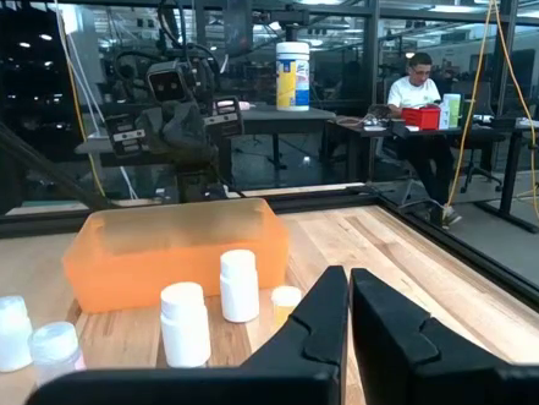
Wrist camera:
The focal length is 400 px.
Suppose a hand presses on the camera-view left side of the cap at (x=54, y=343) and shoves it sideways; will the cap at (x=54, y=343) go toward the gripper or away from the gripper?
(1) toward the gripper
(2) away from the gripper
1
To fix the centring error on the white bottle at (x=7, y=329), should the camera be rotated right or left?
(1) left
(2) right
1
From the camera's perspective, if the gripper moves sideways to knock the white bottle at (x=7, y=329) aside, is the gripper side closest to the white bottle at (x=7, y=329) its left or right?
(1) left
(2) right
1
